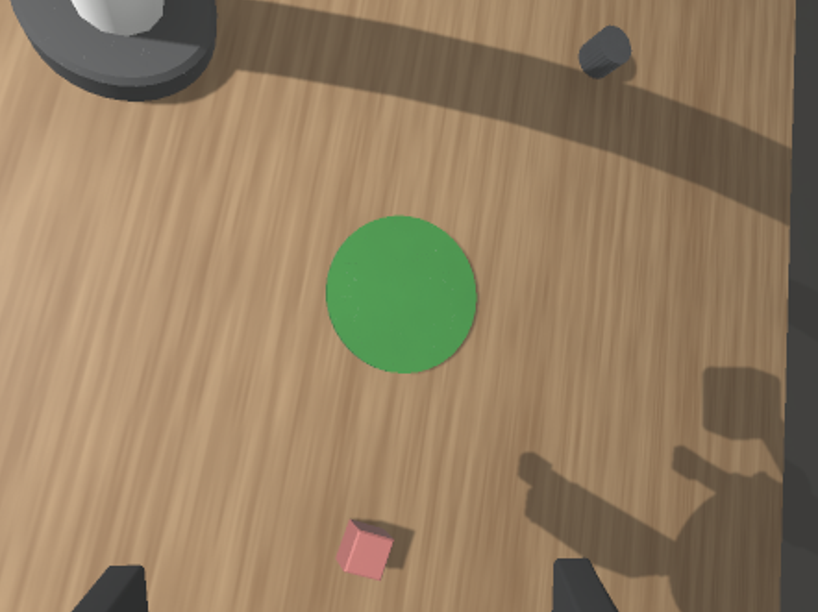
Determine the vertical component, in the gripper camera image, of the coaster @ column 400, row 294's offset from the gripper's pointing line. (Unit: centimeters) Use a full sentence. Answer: In the eye-in-hand camera, the up/down gap between the gripper's aim and the coaster @ column 400, row 294 is 1.4 cm up.
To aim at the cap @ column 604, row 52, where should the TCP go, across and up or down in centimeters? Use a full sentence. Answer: The horizontal and vertical correction to target the cap @ column 604, row 52 is 14.6 cm right and 17.0 cm up.
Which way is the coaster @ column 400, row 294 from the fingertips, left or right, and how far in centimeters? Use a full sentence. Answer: The TCP must translate sideways to align with the coaster @ column 400, row 294, by 0.6 cm right.
